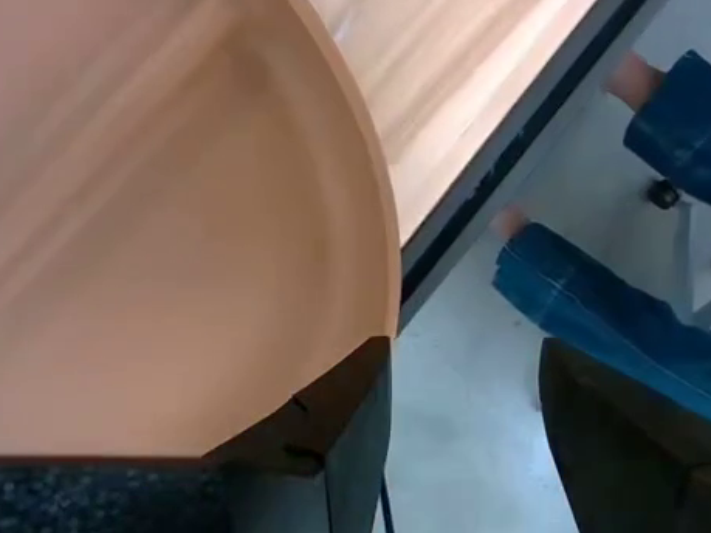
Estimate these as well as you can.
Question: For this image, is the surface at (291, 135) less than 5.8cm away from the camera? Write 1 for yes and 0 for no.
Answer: 0

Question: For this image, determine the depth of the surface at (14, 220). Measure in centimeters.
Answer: 11.0cm.

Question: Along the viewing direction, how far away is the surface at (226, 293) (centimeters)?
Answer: 12.4cm.

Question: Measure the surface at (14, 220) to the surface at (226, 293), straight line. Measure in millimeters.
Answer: 45mm.

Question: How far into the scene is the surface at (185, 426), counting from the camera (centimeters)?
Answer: 13.1cm.

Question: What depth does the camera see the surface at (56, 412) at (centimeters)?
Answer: 12.5cm.

